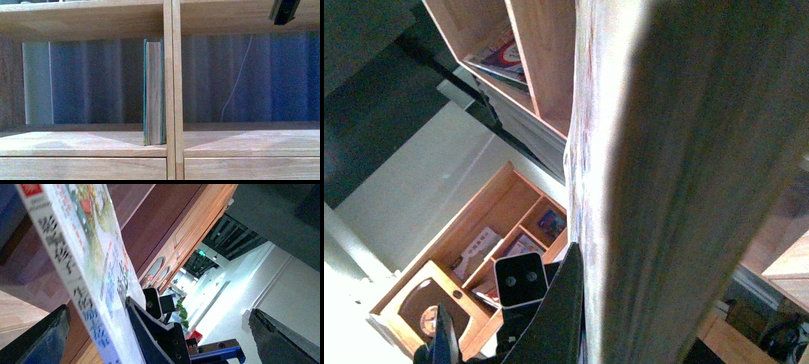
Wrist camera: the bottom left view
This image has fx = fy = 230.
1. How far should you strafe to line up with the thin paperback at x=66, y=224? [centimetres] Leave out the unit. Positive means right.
-3.8
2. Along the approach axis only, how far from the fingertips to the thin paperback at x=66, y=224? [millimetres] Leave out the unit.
9
